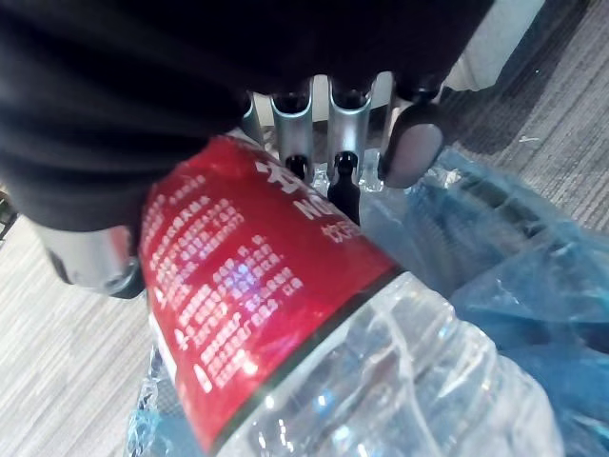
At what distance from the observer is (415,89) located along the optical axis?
86 mm

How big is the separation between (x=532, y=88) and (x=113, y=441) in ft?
3.503

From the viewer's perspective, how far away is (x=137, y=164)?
2.83 inches

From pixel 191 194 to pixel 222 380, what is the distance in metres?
0.045

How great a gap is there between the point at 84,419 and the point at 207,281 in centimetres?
90.2

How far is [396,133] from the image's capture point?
0.108m

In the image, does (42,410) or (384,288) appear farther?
(42,410)

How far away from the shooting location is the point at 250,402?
5.7cm

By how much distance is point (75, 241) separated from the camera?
93mm

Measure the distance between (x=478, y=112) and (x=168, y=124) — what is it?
0.497m

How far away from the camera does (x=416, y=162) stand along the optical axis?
0.390ft

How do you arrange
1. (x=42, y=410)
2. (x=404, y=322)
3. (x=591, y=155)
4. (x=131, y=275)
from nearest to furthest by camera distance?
(x=404, y=322) < (x=131, y=275) < (x=591, y=155) < (x=42, y=410)

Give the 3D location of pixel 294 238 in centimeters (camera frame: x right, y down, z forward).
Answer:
(-0.1, 0.0, 6.5)

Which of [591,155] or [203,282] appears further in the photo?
[591,155]

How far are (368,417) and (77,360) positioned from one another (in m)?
0.873

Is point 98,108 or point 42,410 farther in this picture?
point 42,410

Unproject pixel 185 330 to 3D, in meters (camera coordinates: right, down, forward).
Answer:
(-0.026, 0.021, 0.066)

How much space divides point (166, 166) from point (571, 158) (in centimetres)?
49.3

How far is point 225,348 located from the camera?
0.060 meters

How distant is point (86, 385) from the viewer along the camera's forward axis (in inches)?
26.87

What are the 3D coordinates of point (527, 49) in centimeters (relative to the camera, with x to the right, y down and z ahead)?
(33.7, -27.5, 42.0)

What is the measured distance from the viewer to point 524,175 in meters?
0.394

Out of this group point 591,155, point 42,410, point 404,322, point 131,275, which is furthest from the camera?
point 42,410
